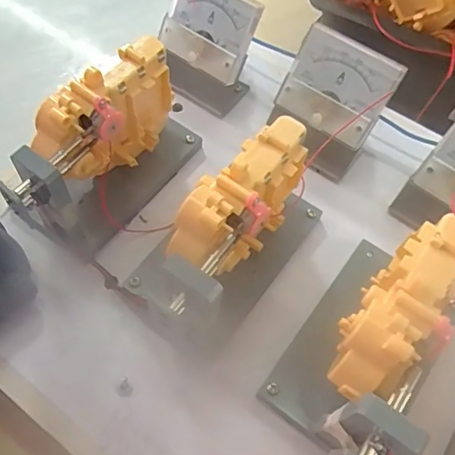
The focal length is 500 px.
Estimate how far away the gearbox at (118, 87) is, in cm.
29.8
